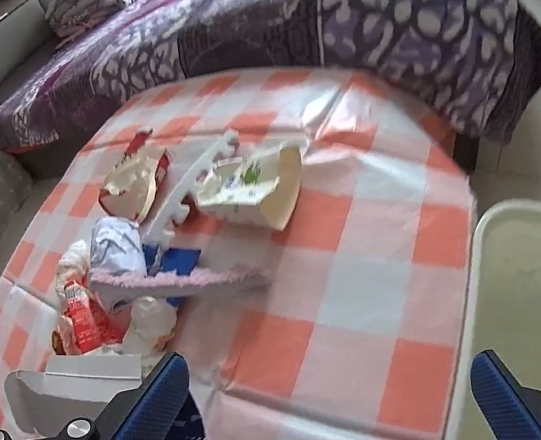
What's the camera's distance to the red can at 81,317? [millimeters] Digits only. Answer: 258
If I'm looking through this camera, how far away is the spot at 422,224? [millimeters] Digits only. Answer: 245
Straight-line distance, the spot at 256,13 to the spot at 148,351? [millimeters] Digits only. Answer: 488
Find the depth of the spot at 395,134. [millimeters] Digits only. Answer: 333
Relative to the camera, is the spot at 139,10 farther off than the spot at 148,351? Answer: Yep.
Guess how far the spot at 386,55 is from the lens. [millimeters] Digits only. Answer: 420
Need to know if the spot at 256,13 is further from the camera than the spot at 103,296. Answer: Yep.
